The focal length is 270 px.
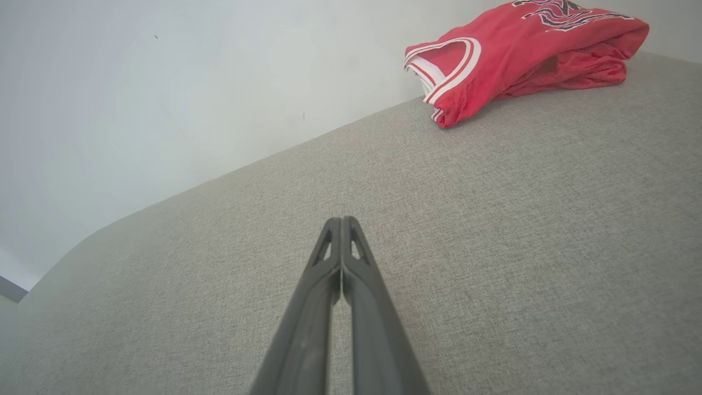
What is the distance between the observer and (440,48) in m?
0.346

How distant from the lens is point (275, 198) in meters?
0.313

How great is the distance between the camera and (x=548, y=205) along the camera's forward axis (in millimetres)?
178

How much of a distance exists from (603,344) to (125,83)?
0.806 meters

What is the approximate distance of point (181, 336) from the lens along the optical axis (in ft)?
0.690

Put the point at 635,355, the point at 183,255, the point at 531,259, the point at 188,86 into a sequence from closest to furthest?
1. the point at 635,355
2. the point at 531,259
3. the point at 183,255
4. the point at 188,86

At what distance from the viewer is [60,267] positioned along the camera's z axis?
17.18 inches

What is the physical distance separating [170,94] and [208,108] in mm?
79

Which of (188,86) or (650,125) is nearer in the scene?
(650,125)

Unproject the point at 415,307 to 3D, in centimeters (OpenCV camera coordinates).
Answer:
(3.9, 5.4, 16.2)

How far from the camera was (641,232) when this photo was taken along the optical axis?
0.474 feet

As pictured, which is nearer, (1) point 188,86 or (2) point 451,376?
(2) point 451,376

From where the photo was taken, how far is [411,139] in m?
0.302

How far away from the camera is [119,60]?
518 millimetres

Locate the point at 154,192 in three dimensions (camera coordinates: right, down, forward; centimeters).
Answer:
(-52.2, -6.6, 69.9)

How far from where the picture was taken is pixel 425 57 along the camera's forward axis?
1.198 ft

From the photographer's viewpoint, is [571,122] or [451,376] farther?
[571,122]

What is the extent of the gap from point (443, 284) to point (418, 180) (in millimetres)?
107

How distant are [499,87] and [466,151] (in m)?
0.088

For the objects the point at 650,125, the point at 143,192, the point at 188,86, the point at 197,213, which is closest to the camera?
the point at 650,125

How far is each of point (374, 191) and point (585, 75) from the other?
0.244m

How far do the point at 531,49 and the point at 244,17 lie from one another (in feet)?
1.605

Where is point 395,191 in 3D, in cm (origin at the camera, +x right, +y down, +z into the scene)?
(3.9, -2.4, 24.3)
